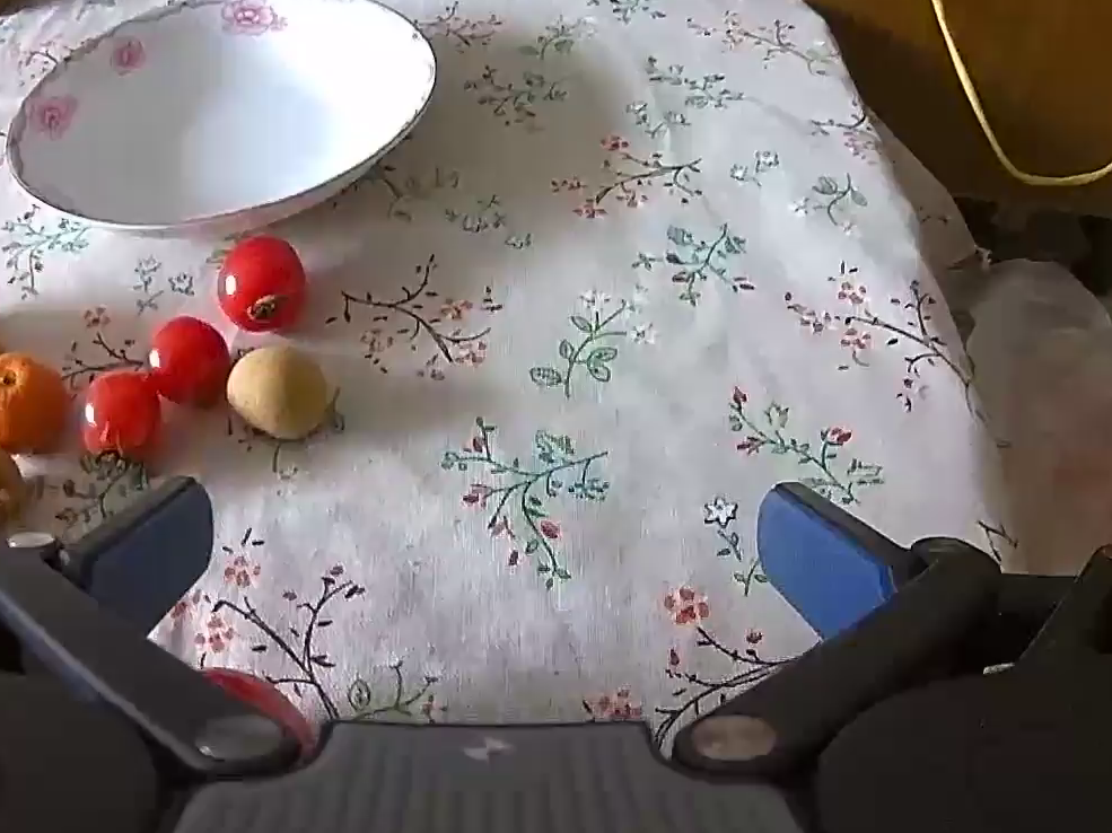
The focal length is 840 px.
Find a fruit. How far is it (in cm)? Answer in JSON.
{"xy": [281, 393], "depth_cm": 23.7}
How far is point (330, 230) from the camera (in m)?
0.318
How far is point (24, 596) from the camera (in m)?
0.071
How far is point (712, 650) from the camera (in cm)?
19.7
